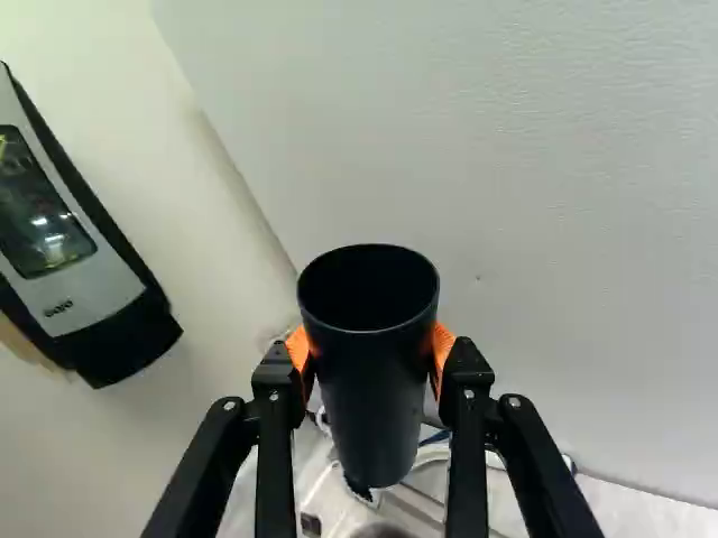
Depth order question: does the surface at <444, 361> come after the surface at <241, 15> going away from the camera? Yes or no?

no

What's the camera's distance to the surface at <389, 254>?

14 centimetres

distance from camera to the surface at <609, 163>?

15 centimetres

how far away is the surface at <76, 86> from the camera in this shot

28 centimetres

